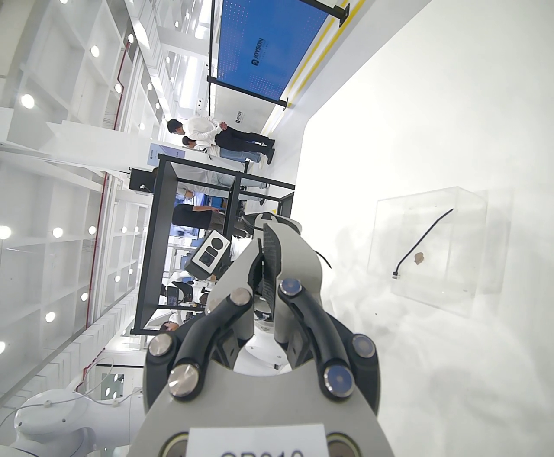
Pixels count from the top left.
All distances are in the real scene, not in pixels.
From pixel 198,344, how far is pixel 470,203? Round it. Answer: 27 centimeters
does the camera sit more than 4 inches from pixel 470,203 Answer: Yes
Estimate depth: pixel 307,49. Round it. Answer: 245 centimeters
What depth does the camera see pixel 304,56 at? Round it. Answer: 266 centimeters
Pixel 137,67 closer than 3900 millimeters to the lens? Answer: No
